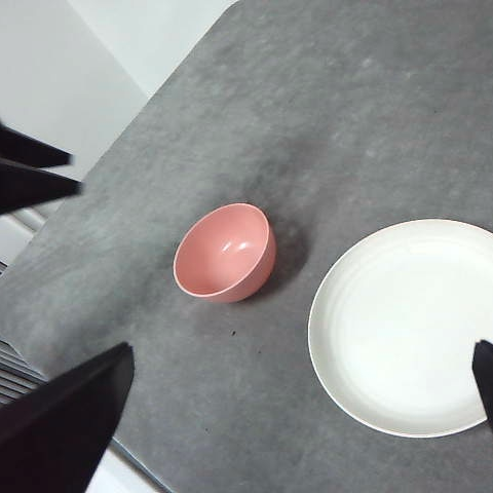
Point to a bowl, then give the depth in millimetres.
<225, 252>, 548 millimeters
